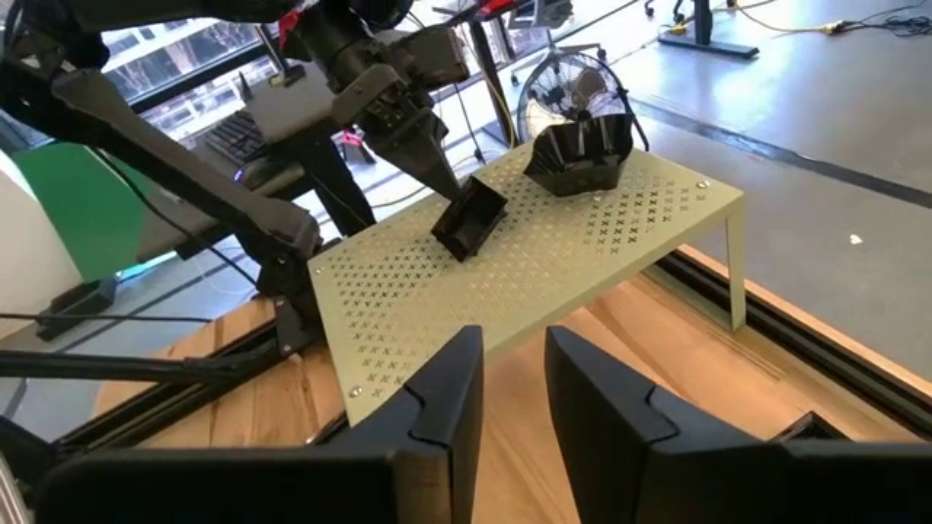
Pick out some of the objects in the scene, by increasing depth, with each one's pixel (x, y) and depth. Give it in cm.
black plastic part: [811, 425]; 33.9 cm
beige perforated metal rack: [389, 296]; 38.6 cm
black plastic part: [570, 159]; 42.0 cm
black plastic part: [12, 363]; 48.6 cm
black keyboard: [238, 139]; 109.1 cm
black fan: [564, 88]; 204.5 cm
black plastic part: [485, 60]; 251.7 cm
green panel: [99, 220]; 289.2 cm
black plastic part: [89, 297]; 296.6 cm
black plastic part: [701, 44]; 301.2 cm

